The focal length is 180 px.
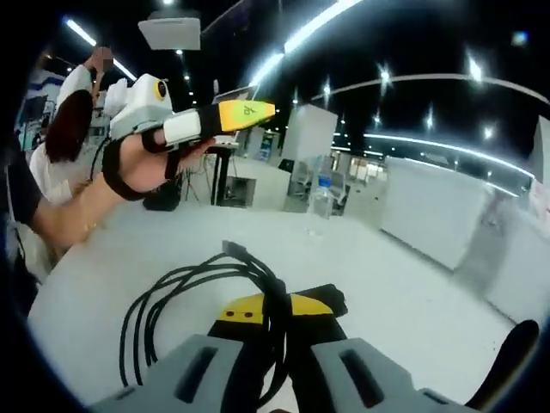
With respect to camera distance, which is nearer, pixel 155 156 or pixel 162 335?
pixel 162 335

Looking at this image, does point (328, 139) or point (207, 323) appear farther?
point (328, 139)

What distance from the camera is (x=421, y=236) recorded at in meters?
0.454

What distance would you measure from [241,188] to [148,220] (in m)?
1.648

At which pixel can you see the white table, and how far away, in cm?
[404,284], 28.5 cm

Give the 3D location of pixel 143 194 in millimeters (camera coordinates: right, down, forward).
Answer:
(-165, -16, 169)

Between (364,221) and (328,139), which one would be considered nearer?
(364,221)

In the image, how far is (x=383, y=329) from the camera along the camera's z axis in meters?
0.172

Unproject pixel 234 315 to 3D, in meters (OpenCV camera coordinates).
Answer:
(-0.026, 0.056, 0.080)

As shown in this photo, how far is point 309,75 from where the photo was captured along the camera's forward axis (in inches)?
119.17

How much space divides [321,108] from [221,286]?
5195 mm

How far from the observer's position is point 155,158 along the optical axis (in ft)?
0.493

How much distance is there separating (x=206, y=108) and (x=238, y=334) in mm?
165

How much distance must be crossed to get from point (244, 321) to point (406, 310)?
279 millimetres

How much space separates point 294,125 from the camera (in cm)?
465.6

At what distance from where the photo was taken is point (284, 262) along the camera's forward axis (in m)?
0.303

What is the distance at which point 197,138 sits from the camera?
143 millimetres

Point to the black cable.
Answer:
[277,301]

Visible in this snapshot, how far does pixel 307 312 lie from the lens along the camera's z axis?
0.279 feet
